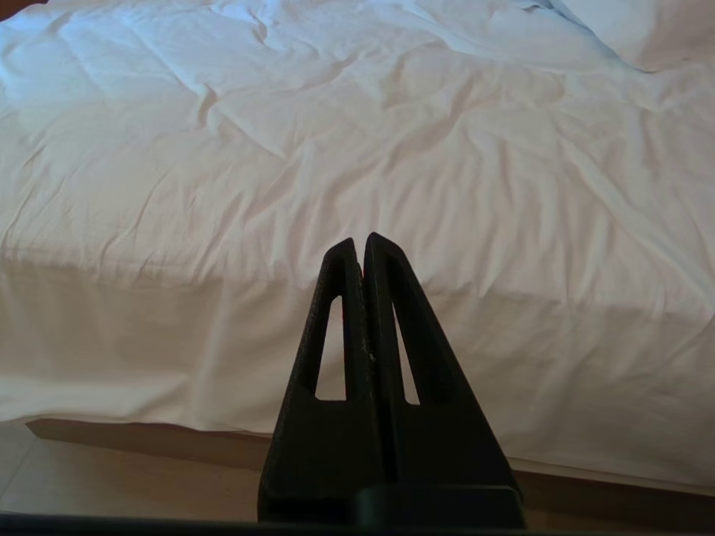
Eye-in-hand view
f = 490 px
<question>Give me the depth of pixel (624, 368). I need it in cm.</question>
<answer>43.2 cm</answer>
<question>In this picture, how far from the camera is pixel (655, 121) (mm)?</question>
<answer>575 mm</answer>
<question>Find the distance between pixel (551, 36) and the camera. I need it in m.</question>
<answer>0.784 m</answer>
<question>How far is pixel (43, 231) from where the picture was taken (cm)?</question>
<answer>44.6 cm</answer>
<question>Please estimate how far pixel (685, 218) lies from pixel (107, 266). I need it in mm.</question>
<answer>525 mm</answer>
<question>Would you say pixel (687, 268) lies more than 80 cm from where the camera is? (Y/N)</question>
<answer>N</answer>
